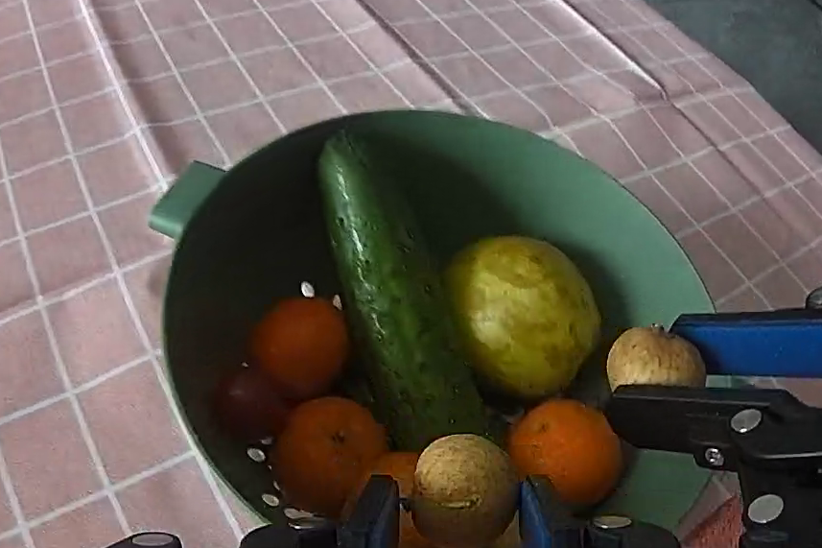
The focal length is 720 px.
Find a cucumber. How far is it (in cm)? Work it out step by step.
Position in the image: (391, 286)
Opposite edges: (344, 307), (439, 274)
Apparent span = sqrt((439 - 344)**2 + (307 - 274)**2) = 101 px
True span ~ 3.6 cm
Distance = focal length * true span / apparent span = 720 * 3.6 / 101 = 25.7 cm
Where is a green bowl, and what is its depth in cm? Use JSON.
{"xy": [247, 230], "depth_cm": 25.1}
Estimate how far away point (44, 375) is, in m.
0.259
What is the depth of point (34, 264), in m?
0.286
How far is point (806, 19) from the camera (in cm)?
173.7
